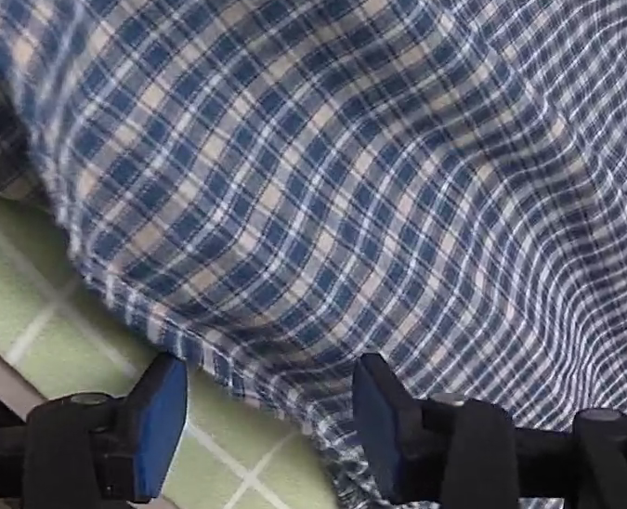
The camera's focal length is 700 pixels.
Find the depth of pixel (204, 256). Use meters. 0.14 m
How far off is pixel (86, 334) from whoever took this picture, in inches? 6 in
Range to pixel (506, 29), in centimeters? 23 cm
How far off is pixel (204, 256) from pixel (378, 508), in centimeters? 11 cm
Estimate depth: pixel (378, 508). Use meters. 0.21 m
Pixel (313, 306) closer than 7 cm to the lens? no
